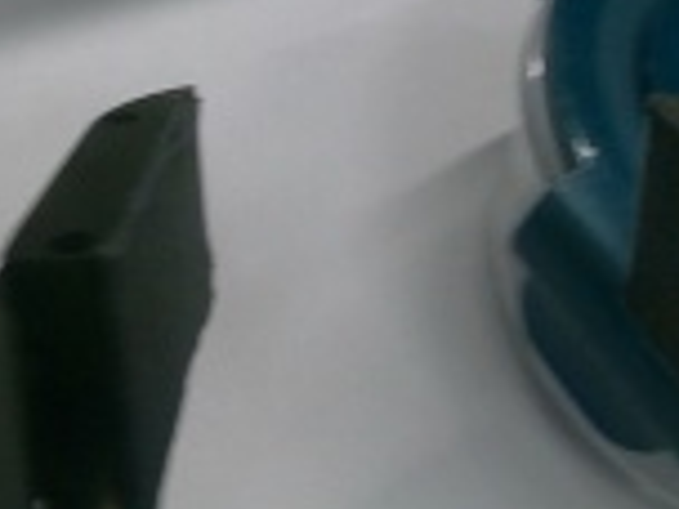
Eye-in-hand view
> Distance between pixel column 104, row 462 and pixel column 337, row 37 please
a. 385 millimeters b. 771 millimeters c. 192 millimeters
c.
> Looking at this photo, what's the depth of pixel column 448, row 430?
a. 204 millimeters b. 367 millimeters
a.
> Give me the range from the camera to pixel column 100, row 203.
a. 85 millimeters b. 26 millimeters c. 47 millimeters
a.
